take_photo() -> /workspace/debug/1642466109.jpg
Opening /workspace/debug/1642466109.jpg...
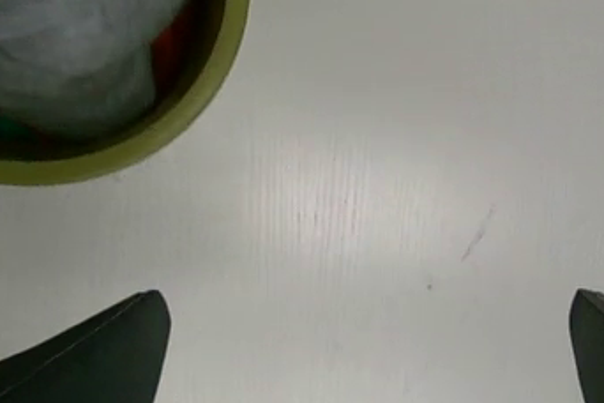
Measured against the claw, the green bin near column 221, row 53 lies left.
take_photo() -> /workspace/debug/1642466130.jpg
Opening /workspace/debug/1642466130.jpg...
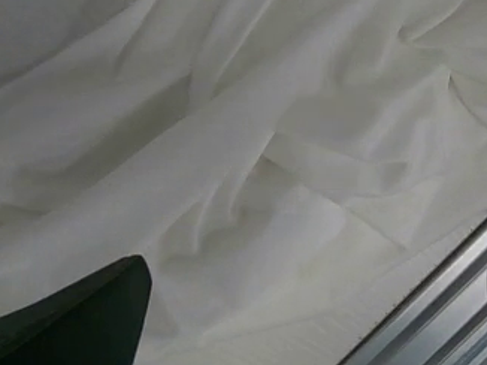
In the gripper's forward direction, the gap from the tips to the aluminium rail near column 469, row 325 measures 7 cm.
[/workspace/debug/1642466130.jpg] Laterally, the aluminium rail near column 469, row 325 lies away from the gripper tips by 8 cm to the right.
